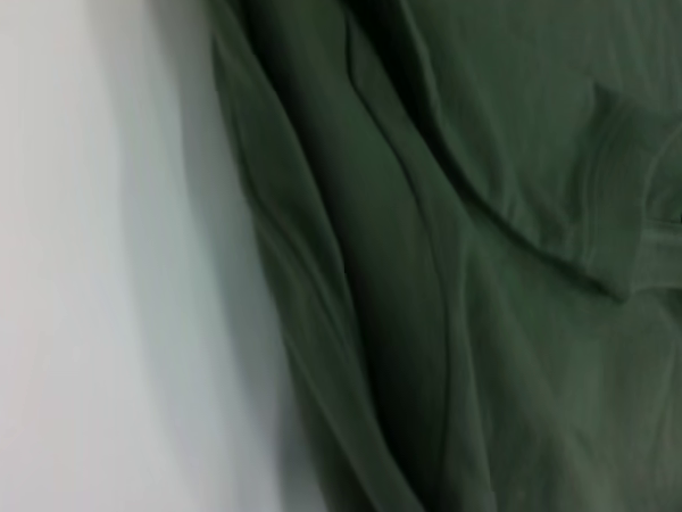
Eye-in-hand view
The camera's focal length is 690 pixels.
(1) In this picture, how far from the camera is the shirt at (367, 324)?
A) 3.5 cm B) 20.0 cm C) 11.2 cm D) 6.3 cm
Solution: B)
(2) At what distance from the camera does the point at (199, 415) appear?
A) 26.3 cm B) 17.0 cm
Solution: B)
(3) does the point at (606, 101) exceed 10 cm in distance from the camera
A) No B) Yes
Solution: B)
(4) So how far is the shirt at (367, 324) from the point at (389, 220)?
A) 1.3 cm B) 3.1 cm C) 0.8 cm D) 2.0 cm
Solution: B)
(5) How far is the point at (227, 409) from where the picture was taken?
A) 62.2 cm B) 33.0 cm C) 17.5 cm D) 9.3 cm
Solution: C)
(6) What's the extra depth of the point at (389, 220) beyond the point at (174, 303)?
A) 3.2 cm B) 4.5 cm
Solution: A)
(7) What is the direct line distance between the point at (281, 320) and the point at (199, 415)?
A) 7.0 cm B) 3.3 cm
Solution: B)
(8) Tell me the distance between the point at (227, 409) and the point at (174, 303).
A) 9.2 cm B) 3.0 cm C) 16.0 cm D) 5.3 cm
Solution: B)
